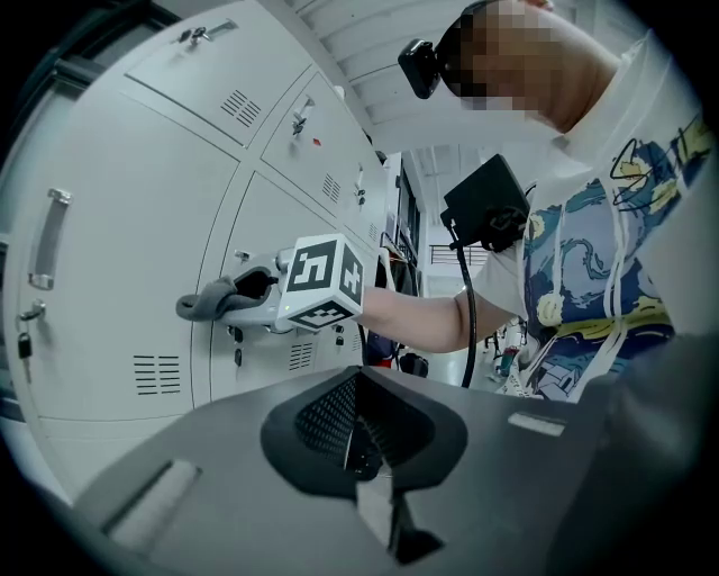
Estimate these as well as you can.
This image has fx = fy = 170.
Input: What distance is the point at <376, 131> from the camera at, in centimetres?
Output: 139.1
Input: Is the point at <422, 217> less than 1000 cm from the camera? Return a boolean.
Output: True
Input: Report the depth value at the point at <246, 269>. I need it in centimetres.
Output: 21.4
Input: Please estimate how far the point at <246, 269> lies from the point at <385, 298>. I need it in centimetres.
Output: 21.2
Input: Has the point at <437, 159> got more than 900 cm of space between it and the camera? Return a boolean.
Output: False
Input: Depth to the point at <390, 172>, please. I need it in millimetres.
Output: 2186
